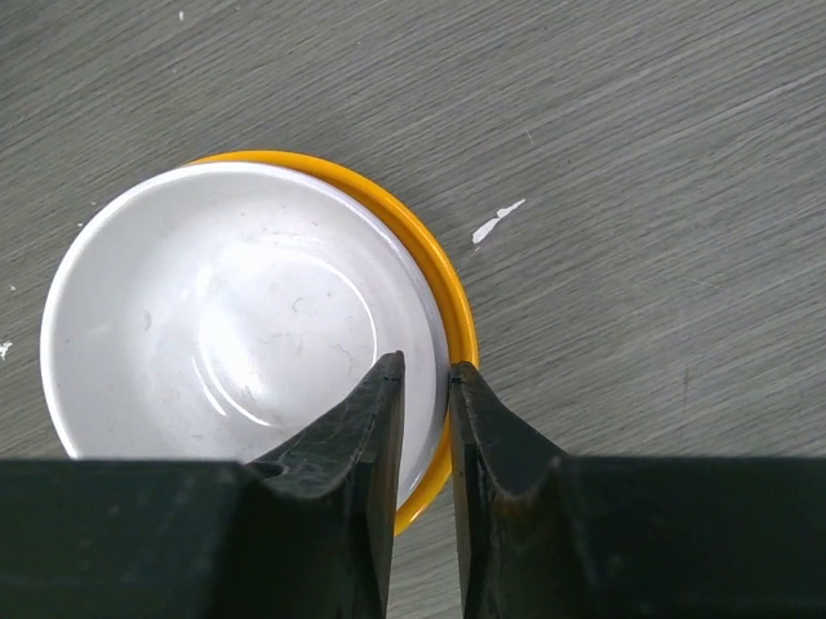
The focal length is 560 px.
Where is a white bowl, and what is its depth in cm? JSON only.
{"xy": [238, 290], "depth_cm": 17.6}
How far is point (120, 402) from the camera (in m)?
0.166
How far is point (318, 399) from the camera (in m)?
0.178
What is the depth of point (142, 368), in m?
0.170
